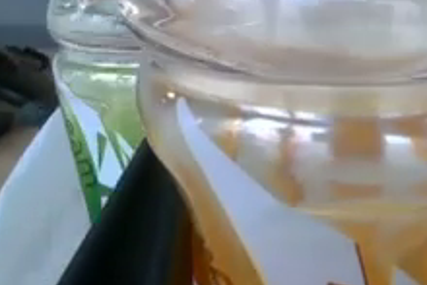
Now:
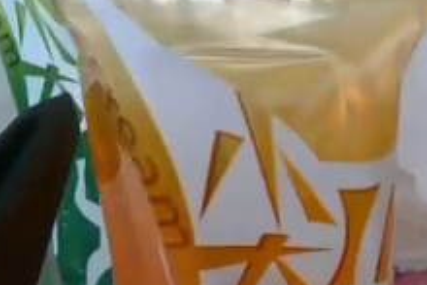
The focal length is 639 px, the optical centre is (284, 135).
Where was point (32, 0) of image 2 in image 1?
[113, 132]
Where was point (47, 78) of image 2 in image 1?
hidden
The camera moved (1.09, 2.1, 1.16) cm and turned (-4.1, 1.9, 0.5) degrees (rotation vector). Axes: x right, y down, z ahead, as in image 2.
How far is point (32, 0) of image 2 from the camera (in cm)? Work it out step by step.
In image 1: (113, 132)
Lens distortion: small
Without the rotation = (113, 132) rotated by (4.1, -1.9, -0.5) degrees = (89, 88)
Disparity in y = 88 - 0 = 88 px
Pixels from centre = 88 - 135 = -47 px
Depth = (focal length * move down - pixels from centre * move ahead) / disparity = (639 * 2.1 - (-47) * 1.16) / 88 = (1341.9 - (-54.52)) / 88 = 1396.42 / 88 = 15.9 cm
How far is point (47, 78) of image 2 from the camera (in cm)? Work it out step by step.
In image 1: hidden, so can't triangulate
Depth by eye ≈ 16.8 cm
